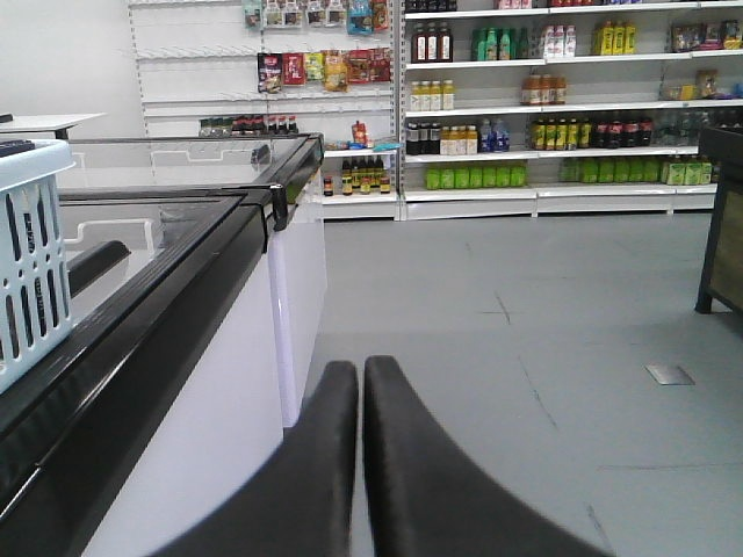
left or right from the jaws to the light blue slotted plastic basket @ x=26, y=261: left
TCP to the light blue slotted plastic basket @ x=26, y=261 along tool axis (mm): 263
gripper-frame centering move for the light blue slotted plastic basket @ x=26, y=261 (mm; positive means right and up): (-219, -76)
